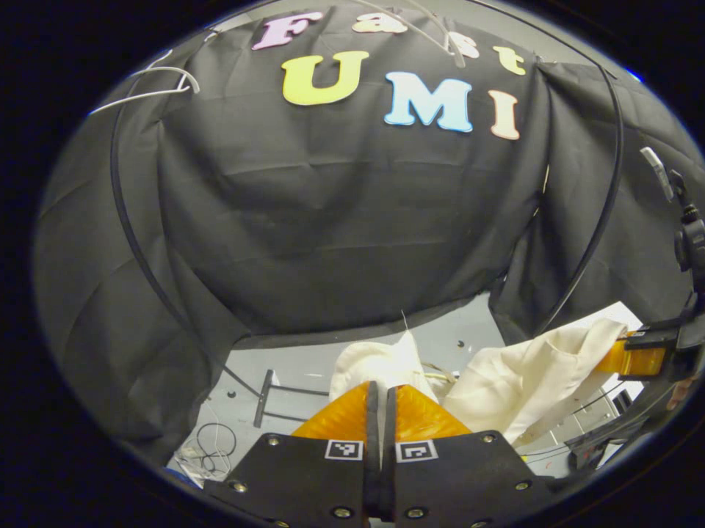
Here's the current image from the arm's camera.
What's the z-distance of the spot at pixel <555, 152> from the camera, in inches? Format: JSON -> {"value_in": 20.7}
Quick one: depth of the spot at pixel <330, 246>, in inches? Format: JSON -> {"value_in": 33.7}
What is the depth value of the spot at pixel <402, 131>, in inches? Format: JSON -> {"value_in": 26.8}
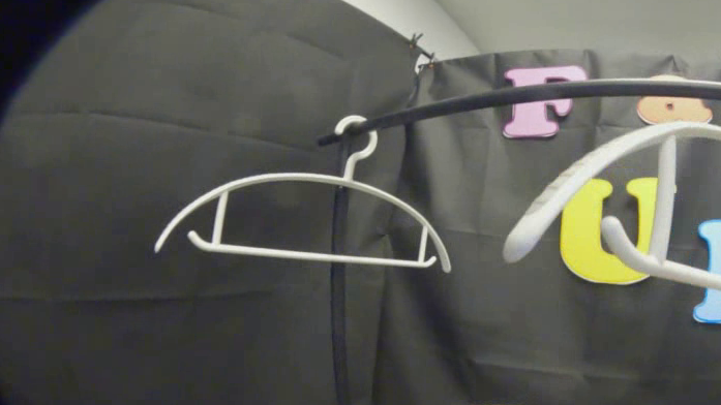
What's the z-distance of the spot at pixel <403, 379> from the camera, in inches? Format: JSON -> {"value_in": 33.3}
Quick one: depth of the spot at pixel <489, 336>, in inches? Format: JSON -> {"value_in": 29.6}
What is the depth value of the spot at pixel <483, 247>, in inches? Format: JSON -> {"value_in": 33.9}
